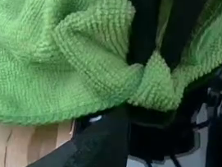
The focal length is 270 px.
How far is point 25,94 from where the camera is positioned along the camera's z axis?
124mm

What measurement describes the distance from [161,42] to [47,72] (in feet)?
0.18

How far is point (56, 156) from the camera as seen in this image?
68 millimetres

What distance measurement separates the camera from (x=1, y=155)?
0.382 ft

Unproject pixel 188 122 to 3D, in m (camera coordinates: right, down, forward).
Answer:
(0.035, 0.017, 0.115)

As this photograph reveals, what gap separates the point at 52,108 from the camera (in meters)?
0.12

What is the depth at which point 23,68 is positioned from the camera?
13.1 centimetres

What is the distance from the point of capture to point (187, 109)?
0.386 ft

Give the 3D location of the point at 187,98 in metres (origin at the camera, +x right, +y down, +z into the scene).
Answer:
(0.036, 0.007, 0.120)

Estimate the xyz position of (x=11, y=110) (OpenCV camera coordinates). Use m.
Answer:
(-0.042, 0.011, 0.121)

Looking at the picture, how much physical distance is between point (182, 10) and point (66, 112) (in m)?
0.06

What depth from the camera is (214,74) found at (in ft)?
0.41

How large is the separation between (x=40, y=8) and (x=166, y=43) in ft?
0.21

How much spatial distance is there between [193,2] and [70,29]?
53 millimetres

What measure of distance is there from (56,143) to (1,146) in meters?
0.02

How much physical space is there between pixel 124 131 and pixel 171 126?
1.08 inches

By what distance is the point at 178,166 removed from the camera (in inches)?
4.24

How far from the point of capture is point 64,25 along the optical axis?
11.9cm
